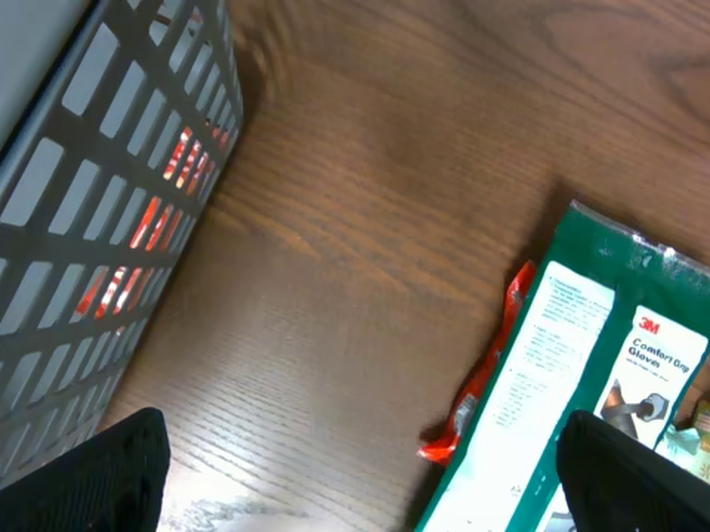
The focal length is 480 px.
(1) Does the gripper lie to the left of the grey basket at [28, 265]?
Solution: No
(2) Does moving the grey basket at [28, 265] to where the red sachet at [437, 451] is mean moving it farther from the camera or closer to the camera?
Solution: Farther
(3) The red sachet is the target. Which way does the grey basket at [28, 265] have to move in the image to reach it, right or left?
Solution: Right
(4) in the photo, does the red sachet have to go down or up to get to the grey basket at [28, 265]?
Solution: Up
